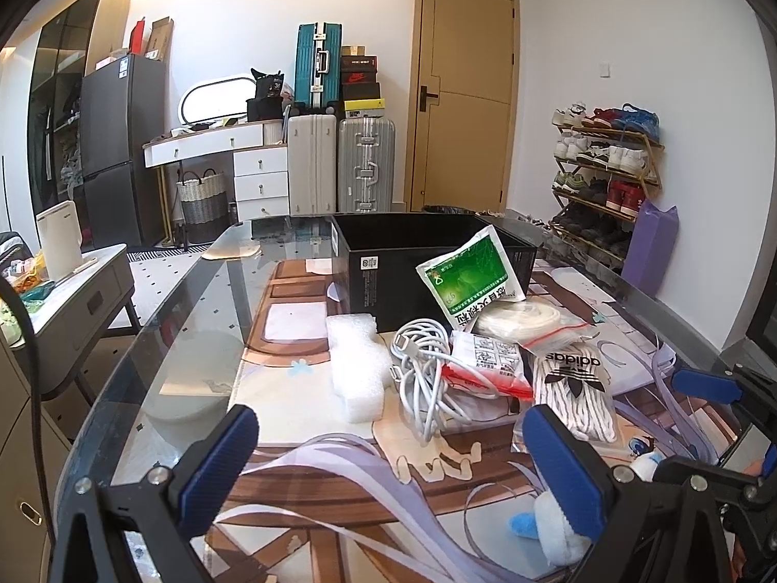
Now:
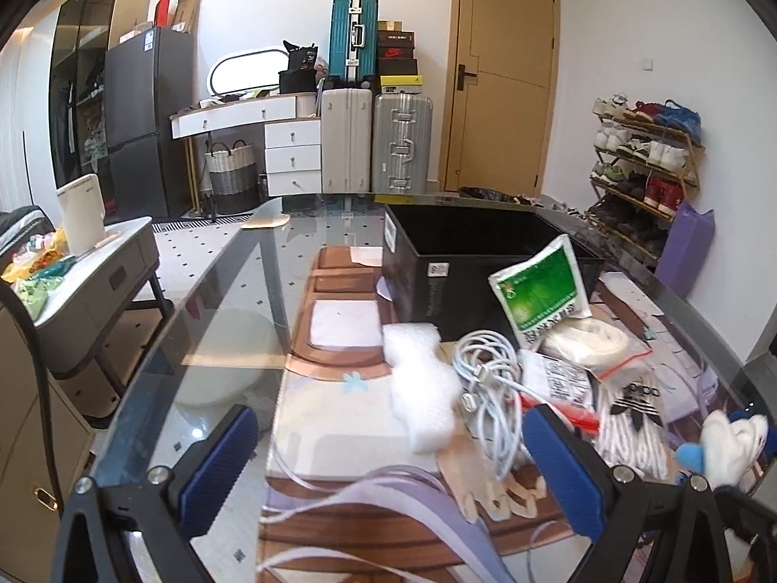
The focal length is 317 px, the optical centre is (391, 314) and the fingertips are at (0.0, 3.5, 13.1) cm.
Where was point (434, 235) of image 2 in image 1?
[369, 235]
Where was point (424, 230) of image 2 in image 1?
[360, 232]
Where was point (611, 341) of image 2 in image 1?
[542, 316]
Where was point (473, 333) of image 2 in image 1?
[411, 322]
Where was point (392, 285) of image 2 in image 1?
[339, 286]
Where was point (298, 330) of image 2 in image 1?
[255, 329]
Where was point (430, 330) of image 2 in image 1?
[367, 319]
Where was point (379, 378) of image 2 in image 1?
[322, 363]
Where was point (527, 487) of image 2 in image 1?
[461, 452]
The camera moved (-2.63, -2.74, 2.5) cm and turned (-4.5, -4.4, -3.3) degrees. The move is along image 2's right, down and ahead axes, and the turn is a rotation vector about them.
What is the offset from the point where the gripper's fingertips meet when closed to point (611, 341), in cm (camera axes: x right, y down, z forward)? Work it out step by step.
In image 1: (542, 316)
Lens distortion: too large to triangulate
Depth by eye ≈ 18.4 cm
Right of the camera ≈ 15.6 cm
Down from the camera ≈ 1.9 cm
Offset = (right, down, depth) - fingertips = (15.6, 1.9, 18.4) - (0.0, 3.5, 13.1) = (15.6, -1.6, 5.3) cm
Would closing now pinch that exact spot? no
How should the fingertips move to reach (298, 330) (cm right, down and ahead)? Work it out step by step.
In image 1: (255, 329)
Lens distortion: small
Without the rotation = (255, 329) rotated by (4.5, 4.4, 3.3) degrees = (283, 297)
Parallax in y = 297 - 330 = -33 px
Pixels from centre = 297 - 314 = -17 px
Depth = (focal length · move down - pixels from centre · move ahead) / parallax = (317 · (-2.74) - (-17) · 2.5) / (-33) = (-868.58 - (-42.5)) / (-33) = -826.08 / (-33) = 25.0 cm
Right of the camera ≈ -7.6 cm
Down from the camera ≈ 1.3 cm
Offset = (right, down, depth) - fingertips = (-7.6, 1.3, 25.0) - (0.0, 3.5, 13.1) = (-7.6, -2.2, 11.9) cm
Would closing now pinch that exact spot? no
